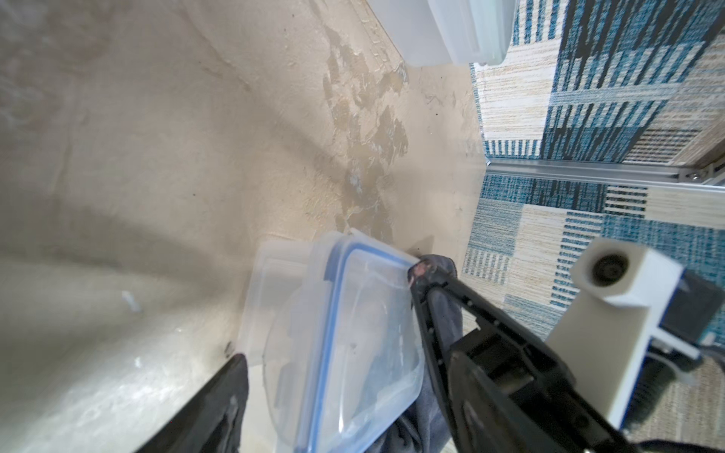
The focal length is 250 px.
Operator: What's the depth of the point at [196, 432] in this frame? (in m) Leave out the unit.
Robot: 0.064
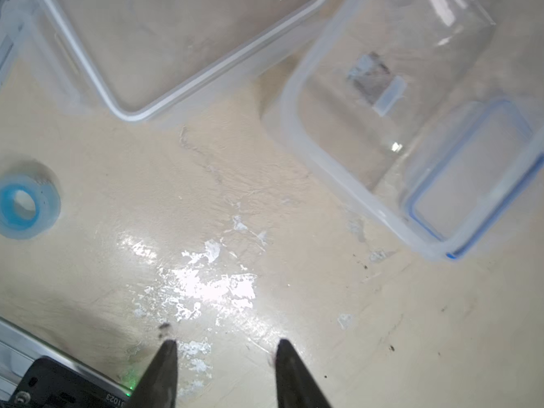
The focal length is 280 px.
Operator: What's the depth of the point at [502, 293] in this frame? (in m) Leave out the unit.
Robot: 0.330
